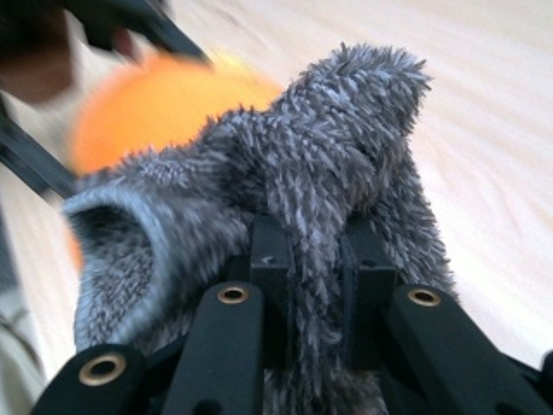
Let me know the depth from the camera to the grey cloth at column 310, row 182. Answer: Approximately 84 millimeters
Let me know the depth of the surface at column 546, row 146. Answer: Approximately 232 millimeters
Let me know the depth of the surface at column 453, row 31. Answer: Approximately 328 millimeters
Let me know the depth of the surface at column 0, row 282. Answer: Approximately 1090 millimeters
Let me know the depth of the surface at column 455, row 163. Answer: Approximately 232 millimeters
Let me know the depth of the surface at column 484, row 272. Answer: Approximately 185 millimeters
